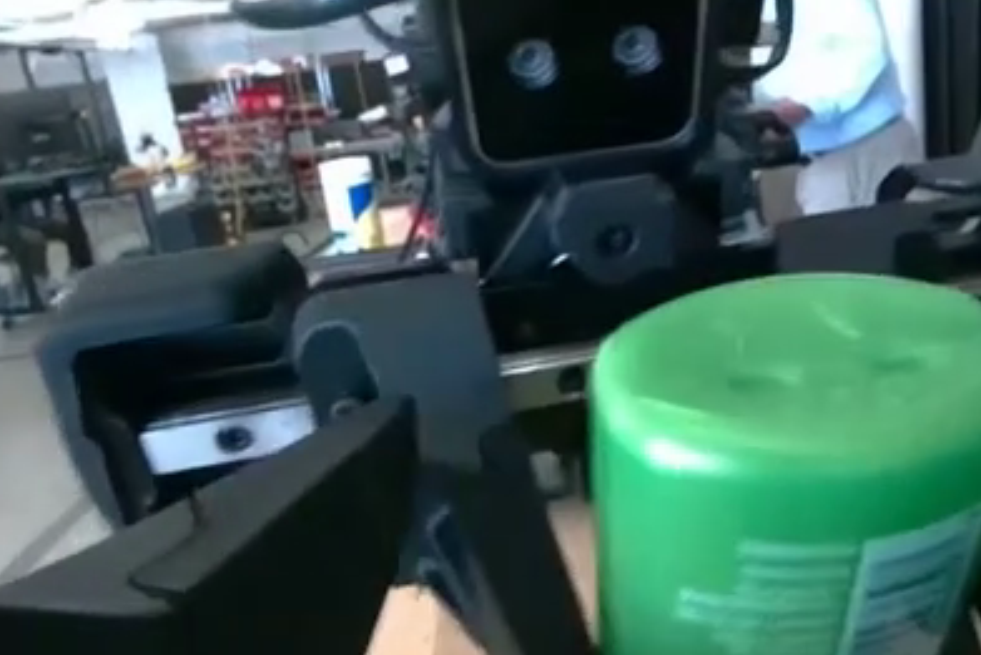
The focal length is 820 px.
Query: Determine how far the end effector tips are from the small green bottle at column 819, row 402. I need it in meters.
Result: The gap is 0.039 m.
